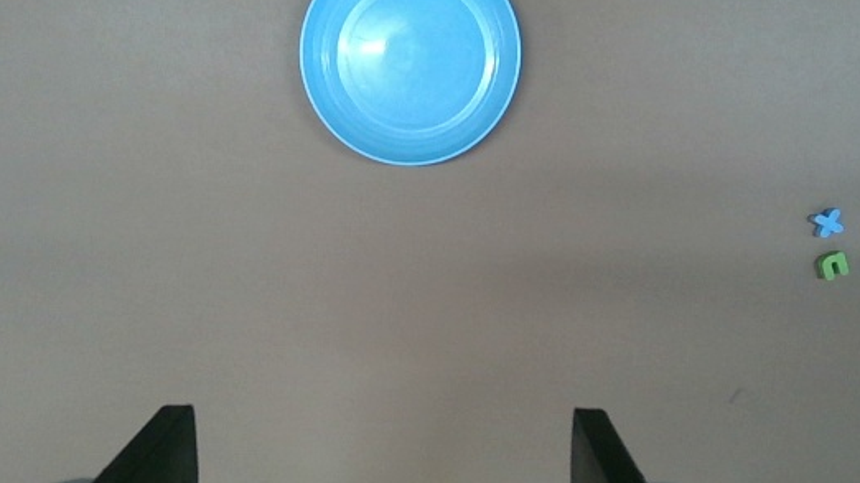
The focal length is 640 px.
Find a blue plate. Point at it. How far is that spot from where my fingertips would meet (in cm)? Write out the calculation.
Where the fingertips would meet: pixel (383, 444), depth ≈ 16.4 cm
Blue plate: pixel (409, 32), depth ≈ 58.9 cm
Forward = object depth - fingertip depth = 58.9 - 16.4 = 42.5 cm
Right of the fingertips ≈ -0.3 cm
Down from the fingertips ≈ -22.0 cm
Total distance = √(forward² + right² + down²) = √(42.5² + (-0.3)² + (-22.0)²) = 47.9 cm
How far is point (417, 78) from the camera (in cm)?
59.7
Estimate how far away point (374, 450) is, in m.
0.670
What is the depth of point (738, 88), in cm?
60.0
